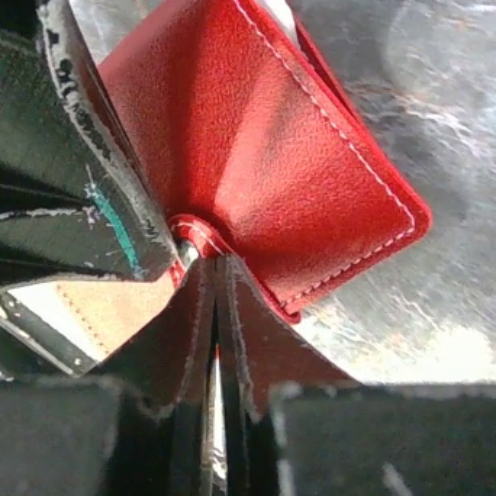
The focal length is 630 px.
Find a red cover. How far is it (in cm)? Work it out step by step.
Pixel: (279, 186)
Edge pixels: (155, 9), (343, 281)
Apparent span = sqrt((343 - 155)^2 + (281 - 9)^2) = 331 px
Physical span: about 7.3 cm
Distance = focal length * physical span / apparent span = 630 * 7.3 / 331 = 13.9 cm
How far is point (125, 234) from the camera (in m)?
0.14
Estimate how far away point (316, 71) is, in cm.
13.5
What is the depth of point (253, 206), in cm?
14.1
